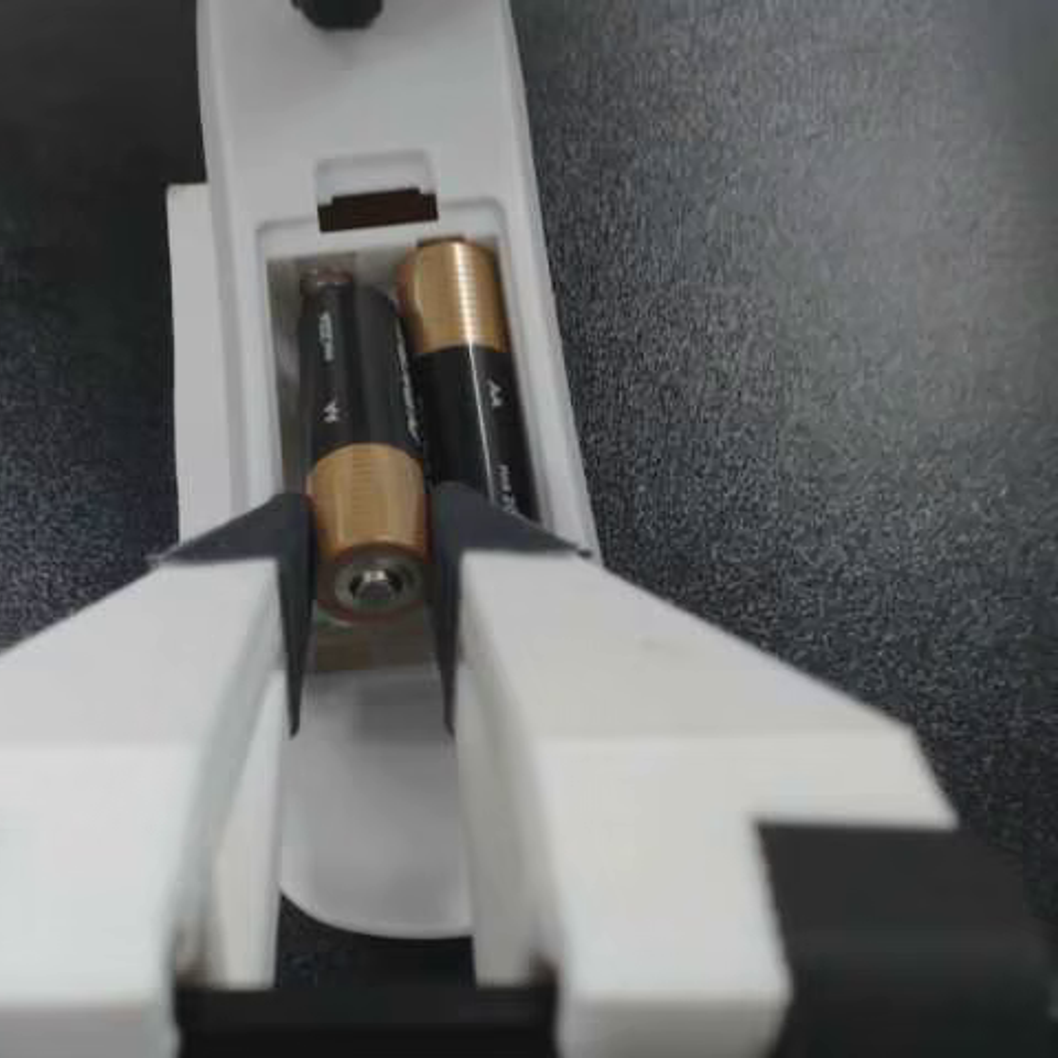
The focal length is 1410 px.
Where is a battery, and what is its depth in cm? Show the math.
Position in the image: (360, 408)
Endpoints: (306, 448), (420, 439)
Apparent span = √((420 − 306)² + (448 − 439)²) = 114 px
Physical span ≈ 1.2 cm
Distance from the camera = focal length × physical span ÷ apparent span = 1410 × 1.2 ÷ 114 = 14.8 cm
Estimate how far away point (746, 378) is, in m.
0.201
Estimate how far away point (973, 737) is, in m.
0.181
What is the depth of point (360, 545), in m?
0.127
